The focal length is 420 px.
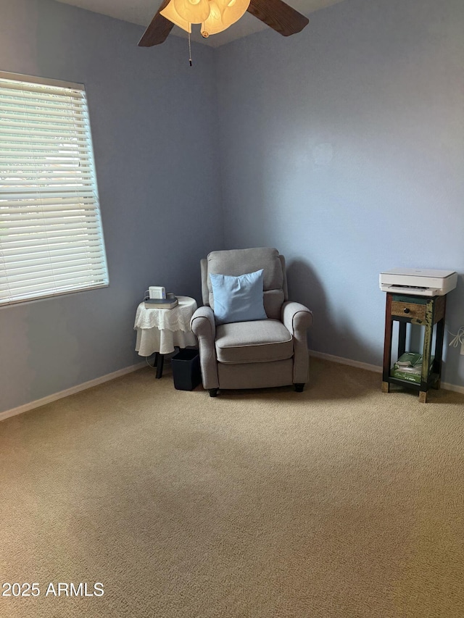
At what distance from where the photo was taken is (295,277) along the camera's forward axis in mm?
3883

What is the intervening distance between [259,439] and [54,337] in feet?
5.60

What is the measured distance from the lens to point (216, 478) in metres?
2.24

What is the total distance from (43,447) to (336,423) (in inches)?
72.2

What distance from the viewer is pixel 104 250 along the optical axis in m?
3.39

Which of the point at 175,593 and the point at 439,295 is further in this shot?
the point at 439,295

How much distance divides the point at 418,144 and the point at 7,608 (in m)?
3.37

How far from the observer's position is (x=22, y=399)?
120 inches

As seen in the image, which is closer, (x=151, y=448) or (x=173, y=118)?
(x=151, y=448)

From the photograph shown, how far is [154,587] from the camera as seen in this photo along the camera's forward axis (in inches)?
63.9

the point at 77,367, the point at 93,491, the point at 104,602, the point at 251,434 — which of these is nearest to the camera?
the point at 104,602

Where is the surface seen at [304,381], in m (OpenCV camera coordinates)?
(0.53, 0.53, 3.11)

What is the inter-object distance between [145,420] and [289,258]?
1938mm

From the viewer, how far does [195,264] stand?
13.5 ft

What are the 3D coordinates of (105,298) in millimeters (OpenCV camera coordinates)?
(-1025, -88, 3441)

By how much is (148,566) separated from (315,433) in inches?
49.8

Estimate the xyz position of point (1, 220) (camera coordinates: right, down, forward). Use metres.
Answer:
(-1.53, -0.59, 2.83)

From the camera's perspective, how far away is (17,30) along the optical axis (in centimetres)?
274

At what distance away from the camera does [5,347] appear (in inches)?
115

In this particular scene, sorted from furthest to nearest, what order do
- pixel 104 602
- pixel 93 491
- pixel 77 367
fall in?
pixel 77 367
pixel 93 491
pixel 104 602

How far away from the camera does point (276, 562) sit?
1.70 metres

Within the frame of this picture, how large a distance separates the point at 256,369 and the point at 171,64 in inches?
105

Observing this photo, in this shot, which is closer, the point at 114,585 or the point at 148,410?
the point at 114,585
